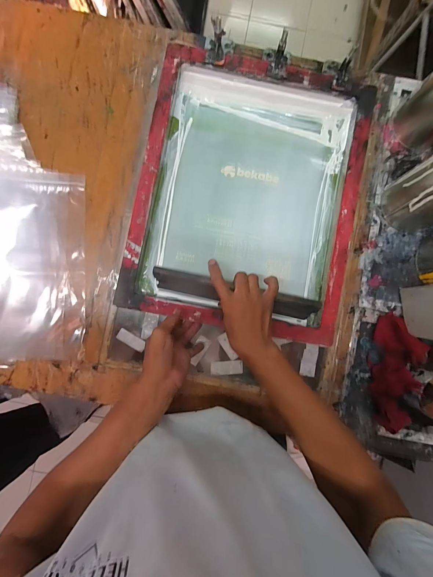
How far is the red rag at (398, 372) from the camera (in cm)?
51.4
